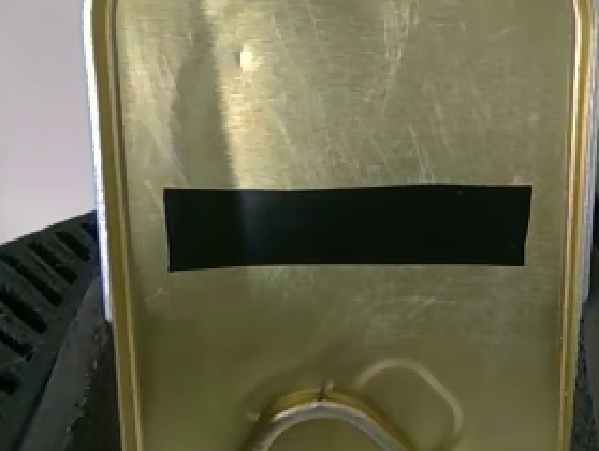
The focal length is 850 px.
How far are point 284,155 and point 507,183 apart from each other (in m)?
0.024

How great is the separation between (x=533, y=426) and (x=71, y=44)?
0.301m

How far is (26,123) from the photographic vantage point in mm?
349

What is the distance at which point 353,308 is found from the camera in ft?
0.310

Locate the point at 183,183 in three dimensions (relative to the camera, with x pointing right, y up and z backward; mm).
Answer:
(-12, 5, -93)

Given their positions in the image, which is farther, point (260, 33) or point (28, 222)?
point (28, 222)

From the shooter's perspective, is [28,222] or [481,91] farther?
[28,222]

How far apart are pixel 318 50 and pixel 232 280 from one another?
0.088ft

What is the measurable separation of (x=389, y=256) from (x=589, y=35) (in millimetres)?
32

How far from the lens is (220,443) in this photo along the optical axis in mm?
99

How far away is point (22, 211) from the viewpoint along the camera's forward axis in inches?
13.26

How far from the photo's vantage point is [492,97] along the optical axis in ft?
0.290

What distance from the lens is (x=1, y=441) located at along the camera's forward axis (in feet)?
0.263

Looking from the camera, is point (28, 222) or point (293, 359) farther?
point (28, 222)

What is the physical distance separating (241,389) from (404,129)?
1.35 inches

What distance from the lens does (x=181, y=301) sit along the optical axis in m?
0.096

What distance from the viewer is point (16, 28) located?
0.365 m

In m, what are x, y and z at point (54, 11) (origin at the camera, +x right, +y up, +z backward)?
(-0.101, 0.089, -0.362)

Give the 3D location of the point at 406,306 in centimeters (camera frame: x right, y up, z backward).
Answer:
(1.2, -0.9, -9.4)

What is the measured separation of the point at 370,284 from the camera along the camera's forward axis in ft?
0.308

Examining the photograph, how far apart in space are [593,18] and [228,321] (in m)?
0.052
